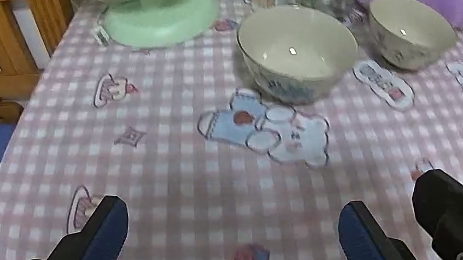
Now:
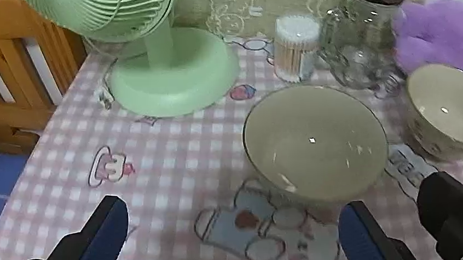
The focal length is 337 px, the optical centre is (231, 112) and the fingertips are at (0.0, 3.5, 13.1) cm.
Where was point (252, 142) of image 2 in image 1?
[245, 45]
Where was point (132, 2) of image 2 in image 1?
out of view
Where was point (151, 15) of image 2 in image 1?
out of view
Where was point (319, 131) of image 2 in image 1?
[300, 42]
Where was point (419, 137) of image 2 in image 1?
[384, 49]
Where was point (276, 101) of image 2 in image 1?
[262, 17]
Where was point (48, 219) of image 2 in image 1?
[57, 138]
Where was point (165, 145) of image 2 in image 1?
[162, 68]
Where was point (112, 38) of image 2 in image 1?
out of view
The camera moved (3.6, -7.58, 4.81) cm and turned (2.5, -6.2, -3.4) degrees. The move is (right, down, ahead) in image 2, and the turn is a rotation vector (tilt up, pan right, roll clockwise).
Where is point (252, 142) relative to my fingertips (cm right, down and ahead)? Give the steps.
In image 1: (245, 45)
Lens distortion: small
Corrected for the turn = (245, 45) rotated by (-2.5, 6.2, 3.4) degrees = (285, 62)
Parallax in y = 62 − 142 = -80 px
Pixels from centre = 62 − 112 = -50 px
Depth = (focal length × move down − pixels from centre × move ahead) ÷ parallax = (337 × (-7.58) − (-50) × 4.81) ÷ (-80) = (-2554.46 − (-240.5)) ÷ (-80) = -2313.96 ÷ (-80) = 28.9 cm
Right of the camera = (x − centre x) × depth ÷ focal length = (252 − 231) × 28.9 ÷ 337 = 1.8 cm
Down from the camera = (y − centre y) × depth ÷ focal length = (142 − 112) × 28.9 ÷ 337 = 2.6 cm
Offset = (right, down, depth) − fingertips = (1.8, 2.6, 28.9) − (0.0, 3.5, 13.1) = (1.8, -0.9, 15.8) cm
Would closing now pinch that exact spot? no
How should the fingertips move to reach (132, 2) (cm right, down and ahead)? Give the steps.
In image 1: out of view, so can't triangulate
Depth ≈ 25.2 cm
Right of the camera ≈ -7.9 cm
Down from the camera ≈ -8.9 cm
Offset = (right, down, depth) − fingertips = (-7.9, -8.9, 25.2) − (0.0, 3.5, 13.1) = (-7.9, -12.4, 12.1) cm
Would closing now pinch that exact spot? no
